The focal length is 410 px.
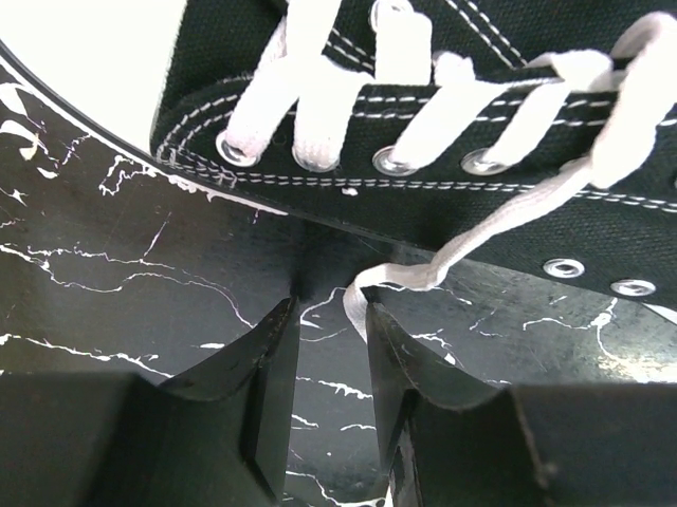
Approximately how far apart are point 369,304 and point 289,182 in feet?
0.195

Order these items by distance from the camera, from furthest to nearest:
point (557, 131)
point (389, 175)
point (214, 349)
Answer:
point (214, 349) → point (389, 175) → point (557, 131)

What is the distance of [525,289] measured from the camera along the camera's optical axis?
0.146 meters

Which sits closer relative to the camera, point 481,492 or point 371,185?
point 481,492

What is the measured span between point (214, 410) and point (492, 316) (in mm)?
128

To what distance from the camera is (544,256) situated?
0.098m

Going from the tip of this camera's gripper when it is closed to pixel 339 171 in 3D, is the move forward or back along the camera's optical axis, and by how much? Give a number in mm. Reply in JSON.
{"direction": "back", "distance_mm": 62}

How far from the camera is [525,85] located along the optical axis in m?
0.066

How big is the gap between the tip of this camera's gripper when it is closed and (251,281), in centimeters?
3.3

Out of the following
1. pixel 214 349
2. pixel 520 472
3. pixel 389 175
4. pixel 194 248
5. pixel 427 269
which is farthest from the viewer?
pixel 214 349

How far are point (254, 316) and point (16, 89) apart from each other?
0.106 m

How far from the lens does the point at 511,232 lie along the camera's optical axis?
93 mm

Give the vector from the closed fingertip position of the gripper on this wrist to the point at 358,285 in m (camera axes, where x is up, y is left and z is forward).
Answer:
(0.009, -0.008, 0.000)

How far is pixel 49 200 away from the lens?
144 mm

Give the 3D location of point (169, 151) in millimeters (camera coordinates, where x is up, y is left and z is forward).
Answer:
(24, 38, 91)

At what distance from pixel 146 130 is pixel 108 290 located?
0.308 ft

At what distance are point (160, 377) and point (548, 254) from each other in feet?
0.525

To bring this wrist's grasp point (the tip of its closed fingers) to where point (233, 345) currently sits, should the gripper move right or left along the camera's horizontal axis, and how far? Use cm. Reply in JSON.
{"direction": "left", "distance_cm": 2.3}

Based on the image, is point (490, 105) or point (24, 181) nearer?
point (490, 105)

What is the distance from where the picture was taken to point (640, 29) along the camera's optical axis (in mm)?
59

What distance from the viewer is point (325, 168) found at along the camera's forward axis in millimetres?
84

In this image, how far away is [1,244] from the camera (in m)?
0.153

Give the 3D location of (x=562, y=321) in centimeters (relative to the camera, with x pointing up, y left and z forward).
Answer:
(-2.4, -8.2, 15.1)

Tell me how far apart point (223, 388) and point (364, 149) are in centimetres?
4.9

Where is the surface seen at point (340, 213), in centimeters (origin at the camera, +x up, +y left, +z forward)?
(1.1, 0.0, 10.4)

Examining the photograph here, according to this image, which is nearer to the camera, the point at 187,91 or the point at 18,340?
the point at 187,91

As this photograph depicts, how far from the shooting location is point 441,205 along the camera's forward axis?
9.4cm
